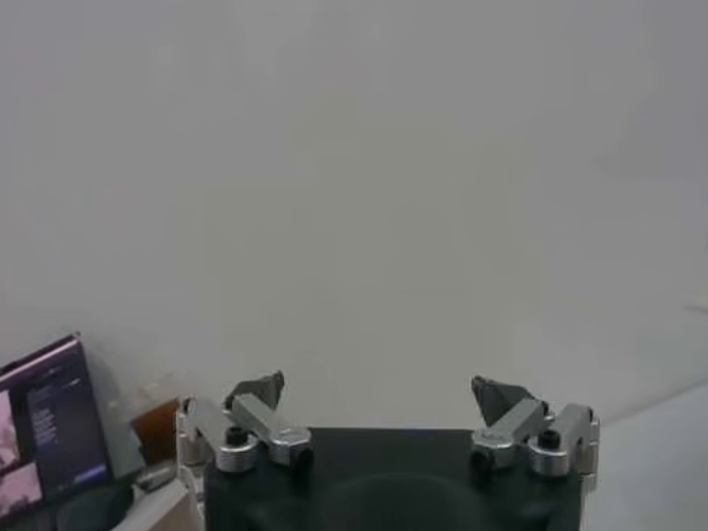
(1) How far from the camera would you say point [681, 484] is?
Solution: Approximately 47.1 cm.
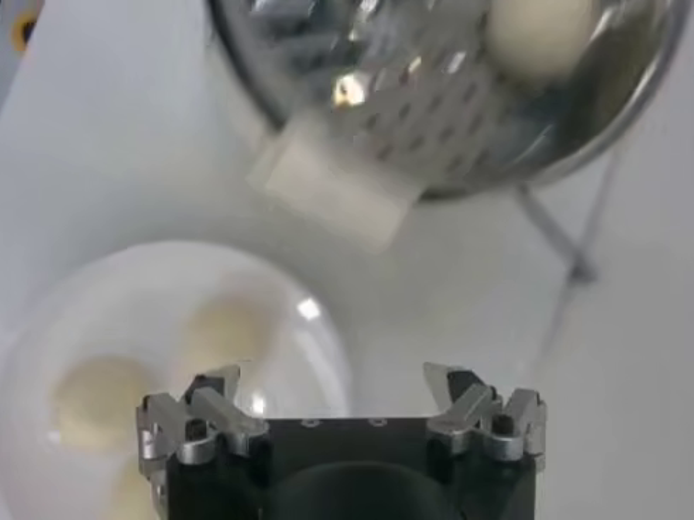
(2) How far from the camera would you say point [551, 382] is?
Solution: Approximately 55.0 cm.
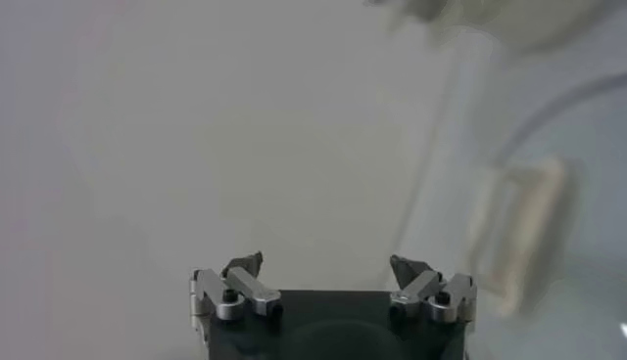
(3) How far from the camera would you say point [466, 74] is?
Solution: Approximately 53.4 cm.
